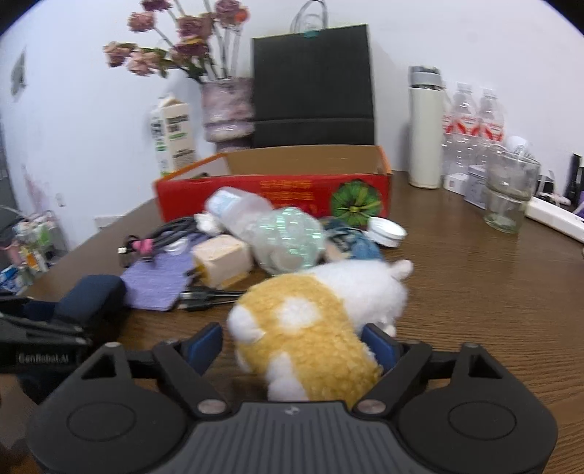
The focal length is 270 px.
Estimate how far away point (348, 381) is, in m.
0.093
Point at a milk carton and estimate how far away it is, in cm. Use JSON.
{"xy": [175, 134], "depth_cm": 50.0}
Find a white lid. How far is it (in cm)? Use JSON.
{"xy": [386, 230], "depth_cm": 26.8}
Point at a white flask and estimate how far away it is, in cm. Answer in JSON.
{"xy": [425, 127], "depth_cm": 39.0}
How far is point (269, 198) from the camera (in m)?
0.320
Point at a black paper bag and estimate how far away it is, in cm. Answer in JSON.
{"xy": [314, 83], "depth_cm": 44.5}
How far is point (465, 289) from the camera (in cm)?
20.8
